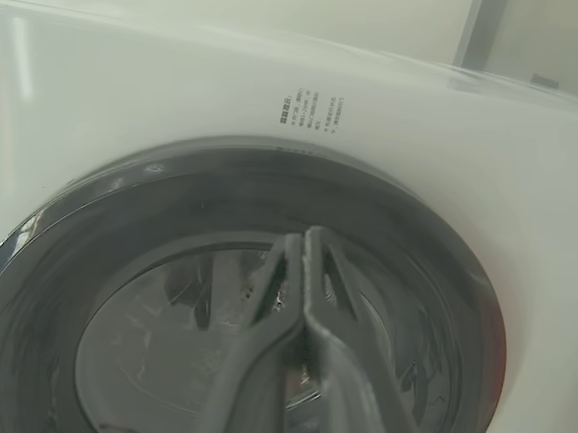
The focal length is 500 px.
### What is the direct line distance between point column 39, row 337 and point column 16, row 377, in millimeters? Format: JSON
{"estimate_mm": 39}

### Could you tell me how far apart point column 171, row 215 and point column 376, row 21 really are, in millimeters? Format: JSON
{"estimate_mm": 702}

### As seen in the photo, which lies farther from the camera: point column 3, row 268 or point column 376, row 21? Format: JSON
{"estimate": "point column 376, row 21"}

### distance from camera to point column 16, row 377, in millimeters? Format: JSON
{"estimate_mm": 414}

